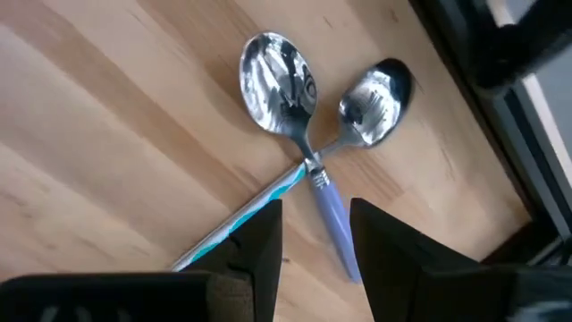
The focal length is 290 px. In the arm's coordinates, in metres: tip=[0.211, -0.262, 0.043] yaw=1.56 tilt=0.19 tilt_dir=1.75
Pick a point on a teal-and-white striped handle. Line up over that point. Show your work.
Teal-and-white striped handle: pixel (290, 178)
Going straight down, the gripper lands at: (291, 161)
Gap right in the image ≈ -0.001 m
Gap up in the image ≈ -0.009 m
Image right, in the arm's axes = (cos(yaw), sin(yaw)) = (cos(1.56), sin(1.56)) = (0.011, 1.000)
Image up, in the arm's axes = (-sin(yaw), cos(yaw)) = (-1.000, 0.011)
Move = gap right · image right + gap up · image up = -0.001 · (0.011, 1.000) + (-0.009) · (-1.000, 0.011) = (0.009, -0.001) m
Goal = tip + move = (0.211, -0.262) + (0.009, -0.001) = (0.220, -0.263) m
Distance to move = √(0.009² + (-0.001)²) = 0.009 m
Already lined up (within 0.02 m)? 0.009 < 0.02, so yes
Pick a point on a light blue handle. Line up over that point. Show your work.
Light blue handle: pixel (331, 205)
Going straight down, the gripper lands at: (291, 161)
Gap right in the image ≈ 0.023 m
Gap up in the image ≈ -0.028 m
Image right, in the arm's axes = (cos(yaw), sin(yaw)) = (cos(1.56), sin(1.56)) = (0.011, 1.000)
Image up, in the arm's axes = (-sin(yaw), cos(yaw)) = (-1.000, 0.011)
Move = gap right · image right + gap up · image up = 0.023 · (0.011, 1.000) + (-0.028) · (-1.000, 0.011) = (0.028, 0.023) m
Goal = tip + move = (0.211, -0.262) + (0.028, 0.023) = (0.239, -0.239) m
Distance to move = √(0.028² + 0.023²) = 0.036 m
Already lined up (within 0.02 m)? 0.036 ≥ 0.02, so no
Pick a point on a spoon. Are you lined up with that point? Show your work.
Spoon: pixel (386, 80)
Going straight down, the gripper lands at: (291, 161)
Gap right in the image ≈ 0.051 m
Gap up in the image ≈ 0.044 m
Image right, in the arm's axes = (cos(yaw), sin(yaw)) = (cos(1.56), sin(1.56)) = (0.011, 1.000)
Image up, in the arm's axes = (-sin(yaw), cos(yaw)) = (-1.000, 0.011)
Move = gap right · image right + gap up · image up = 0.051 · (0.011, 1.000) + 0.044 · (-1.000, 0.011) = (-0.043, 0.051) m
Goal = tip + move = (0.211, -0.262) + (-0.043, 0.051) = (0.168, -0.211) m
Distance to move = √((-0.043)² + 0.051²) = 0.067 m
Lined up (within 0.02 m)? 0.067 ≥ 0.02, so no
